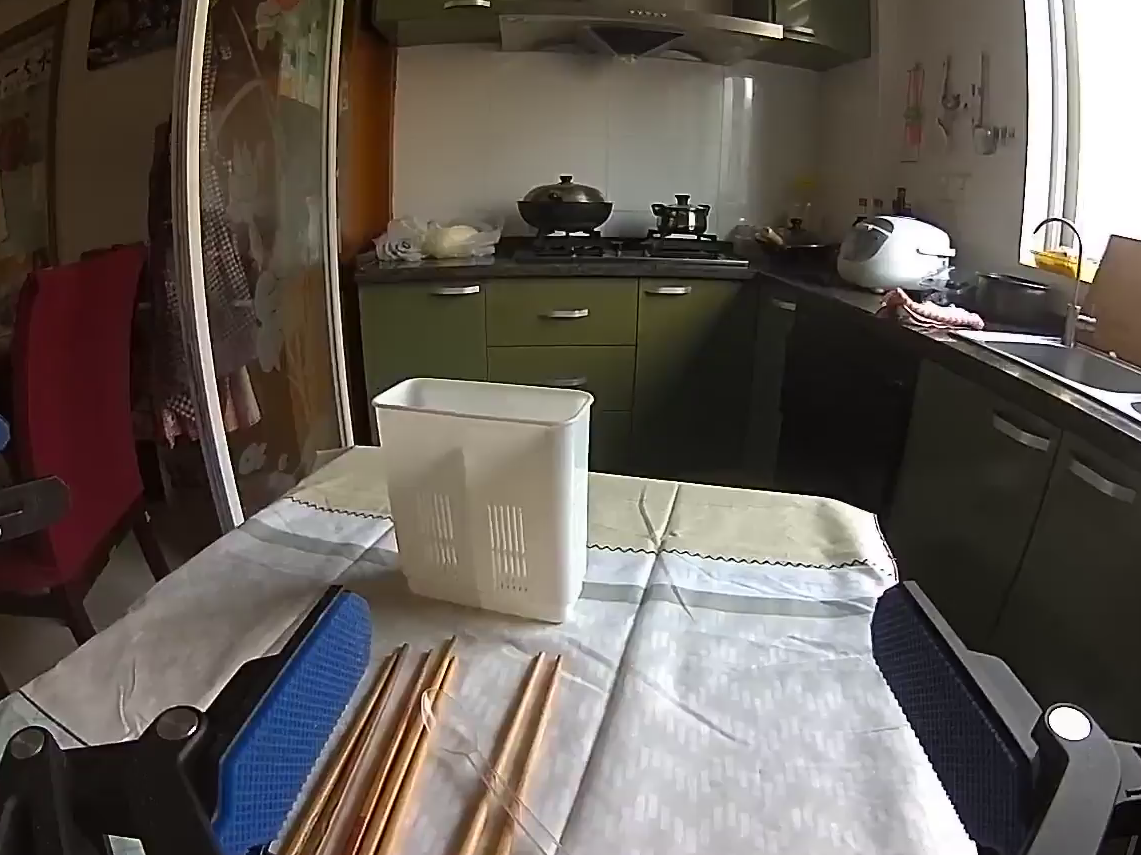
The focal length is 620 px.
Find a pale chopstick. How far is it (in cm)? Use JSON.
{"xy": [505, 742], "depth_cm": 31.6}
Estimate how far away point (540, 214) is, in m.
1.937
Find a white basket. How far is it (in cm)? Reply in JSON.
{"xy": [482, 462], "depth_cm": 38.5}
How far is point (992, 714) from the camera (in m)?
0.067
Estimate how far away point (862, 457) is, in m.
1.329
